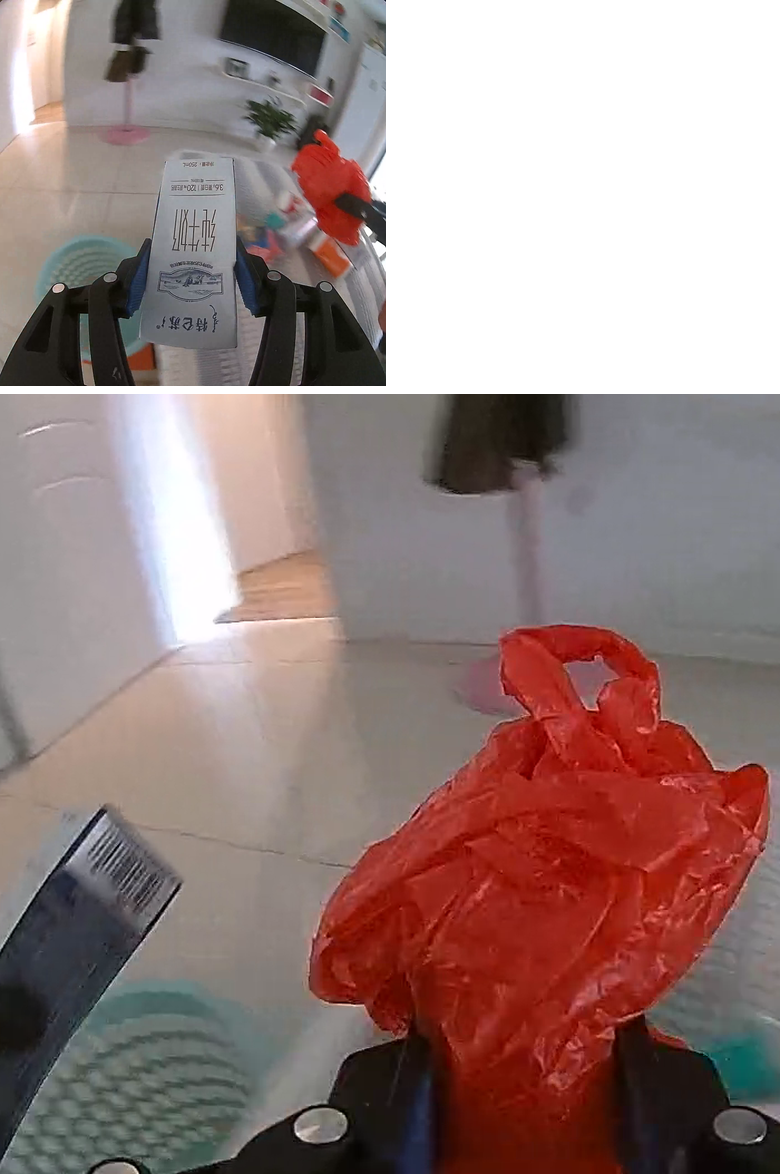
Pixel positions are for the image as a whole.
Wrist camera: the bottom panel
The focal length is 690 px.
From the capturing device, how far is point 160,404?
217.7 centimetres

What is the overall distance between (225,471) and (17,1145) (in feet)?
10.218

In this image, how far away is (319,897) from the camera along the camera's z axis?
109.0 centimetres

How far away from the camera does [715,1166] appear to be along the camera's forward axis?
0.064m

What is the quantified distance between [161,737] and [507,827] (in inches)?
70.29

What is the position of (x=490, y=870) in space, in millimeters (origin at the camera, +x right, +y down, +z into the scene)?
(15, 13, 104)

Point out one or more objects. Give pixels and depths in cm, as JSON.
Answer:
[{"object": "crumpled red plastic bag", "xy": [533, 910], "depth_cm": 9.8}]

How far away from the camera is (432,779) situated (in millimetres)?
1316

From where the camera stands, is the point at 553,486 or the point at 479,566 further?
the point at 479,566

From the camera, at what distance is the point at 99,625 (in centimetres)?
209.8

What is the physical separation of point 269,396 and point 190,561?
123.4 centimetres

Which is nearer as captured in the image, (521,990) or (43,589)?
(521,990)

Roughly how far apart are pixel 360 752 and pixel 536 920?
1373mm

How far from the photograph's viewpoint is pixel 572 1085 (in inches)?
3.47

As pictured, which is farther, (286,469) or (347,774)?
(286,469)

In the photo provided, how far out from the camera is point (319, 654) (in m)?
2.018

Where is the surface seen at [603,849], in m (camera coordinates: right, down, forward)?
(0.032, 0.010, 0.099)

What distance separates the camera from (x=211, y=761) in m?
1.580
